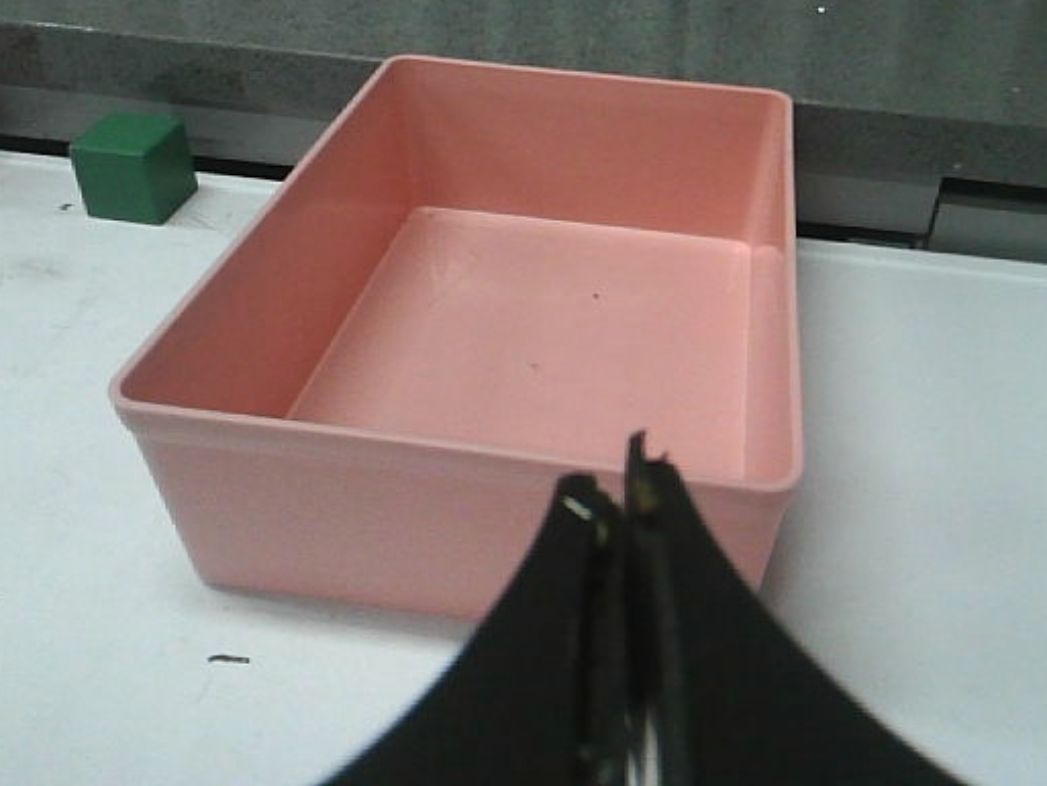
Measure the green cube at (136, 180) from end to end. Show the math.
Physical size: about 7.3 cm
Opposite edges: (118, 112), (148, 222)
Size in pixels = sqrt((148 - 118)^2 + (222 - 112)^2) = 114 px
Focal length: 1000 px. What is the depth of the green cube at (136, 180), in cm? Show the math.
Depth = focal length * physical size / size in pixels = 1000 * 7.3 / 114 = 64.0 cm
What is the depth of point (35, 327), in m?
0.534
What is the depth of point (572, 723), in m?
0.068
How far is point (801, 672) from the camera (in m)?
0.074
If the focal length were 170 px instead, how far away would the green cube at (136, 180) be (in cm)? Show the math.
Depth = focal length * physical size / size in pixels = 170 * 7.3 / 114 = 10.9 cm
